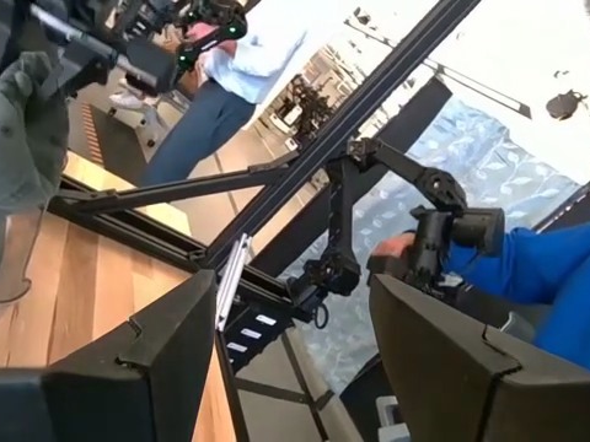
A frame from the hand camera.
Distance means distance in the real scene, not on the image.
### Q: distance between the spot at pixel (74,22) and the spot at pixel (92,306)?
It's about 30.2 cm.

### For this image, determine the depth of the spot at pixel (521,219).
About 220.1 cm.

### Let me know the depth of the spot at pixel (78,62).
That's 29.1 cm.

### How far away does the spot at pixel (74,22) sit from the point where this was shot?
Its depth is about 29.2 cm.

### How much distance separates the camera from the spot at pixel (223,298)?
The camera is 61.1 cm from the spot at pixel (223,298).

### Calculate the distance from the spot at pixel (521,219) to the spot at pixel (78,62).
roughly 235.4 cm

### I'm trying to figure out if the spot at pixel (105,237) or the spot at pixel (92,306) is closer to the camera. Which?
The spot at pixel (92,306), by the look of it.

